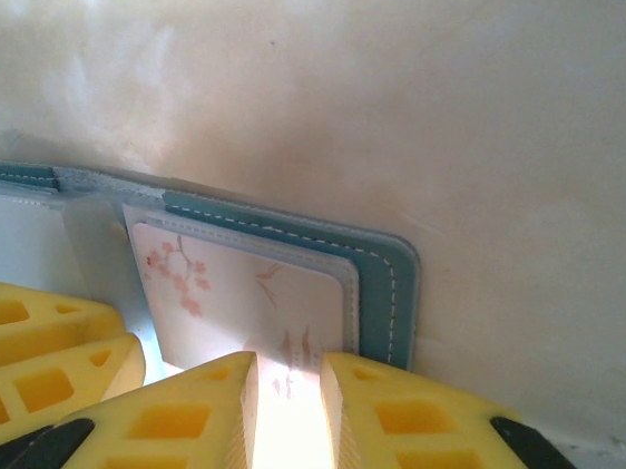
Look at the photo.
**Question:** How far is the wallet beyond where the jaws currently end, along the gripper axis? Answer in cm. Return JSON.
**Answer:** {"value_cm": 1.2}

**Question:** What tool-frame translation puts the tip on the pale pink blossom-printed card? Answer in cm. Return JSON. Positive means right and up and forward.
**Answer:** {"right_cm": -1.7, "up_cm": 1.0, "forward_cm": 1.2}

**Question:** If you want to line up with the wallet, is it a left or a right move? Return JSON.
**Answer:** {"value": "left"}

